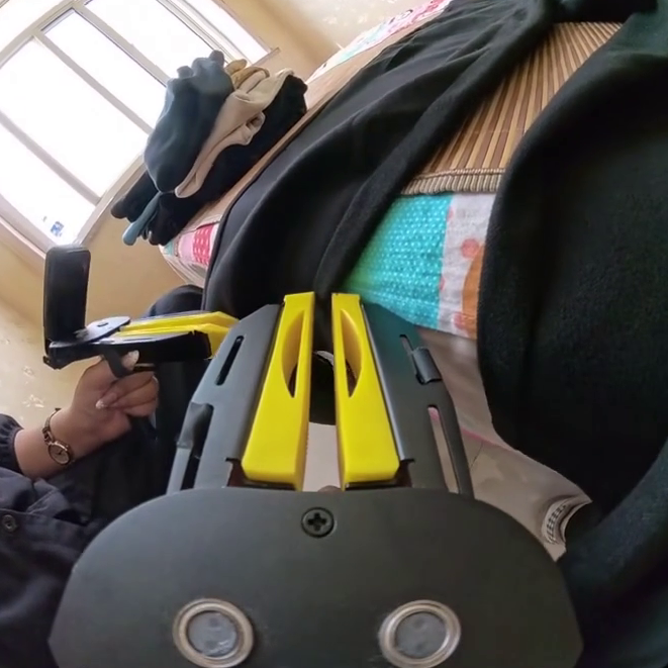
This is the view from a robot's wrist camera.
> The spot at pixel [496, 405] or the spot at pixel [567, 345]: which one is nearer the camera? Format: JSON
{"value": "spot at pixel [567, 345]"}
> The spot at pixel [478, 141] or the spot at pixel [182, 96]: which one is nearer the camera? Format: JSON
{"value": "spot at pixel [478, 141]"}
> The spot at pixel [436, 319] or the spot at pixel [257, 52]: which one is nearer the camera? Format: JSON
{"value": "spot at pixel [436, 319]"}
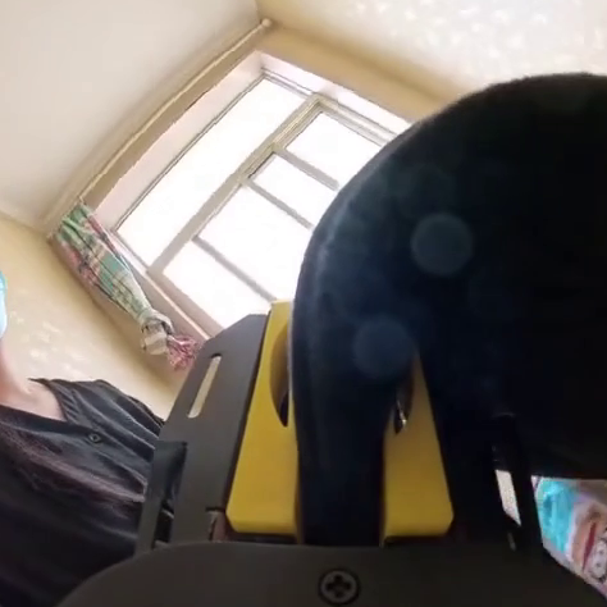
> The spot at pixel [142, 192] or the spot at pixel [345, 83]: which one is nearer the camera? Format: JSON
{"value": "spot at pixel [345, 83]"}
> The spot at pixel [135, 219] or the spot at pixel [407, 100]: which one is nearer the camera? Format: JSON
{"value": "spot at pixel [407, 100]"}
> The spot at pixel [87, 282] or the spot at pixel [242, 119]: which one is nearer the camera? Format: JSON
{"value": "spot at pixel [87, 282]"}
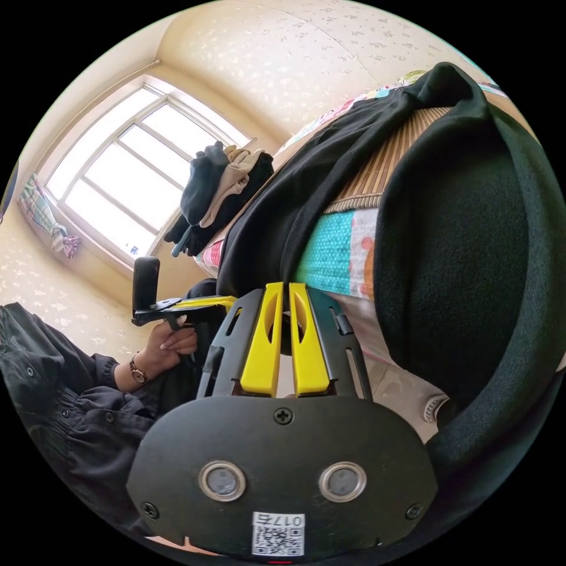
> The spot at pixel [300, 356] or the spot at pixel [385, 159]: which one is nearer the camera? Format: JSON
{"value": "spot at pixel [300, 356]"}
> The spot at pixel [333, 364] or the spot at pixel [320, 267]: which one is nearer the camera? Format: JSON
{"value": "spot at pixel [333, 364]"}
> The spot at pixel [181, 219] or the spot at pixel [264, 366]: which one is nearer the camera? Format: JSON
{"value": "spot at pixel [264, 366]"}
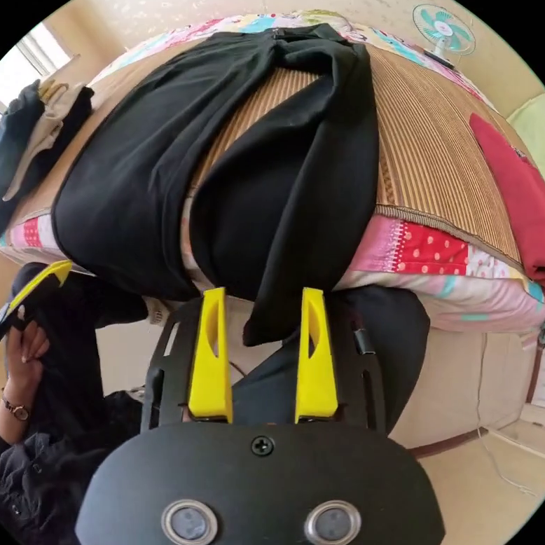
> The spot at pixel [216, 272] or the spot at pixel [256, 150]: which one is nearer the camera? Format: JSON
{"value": "spot at pixel [256, 150]"}
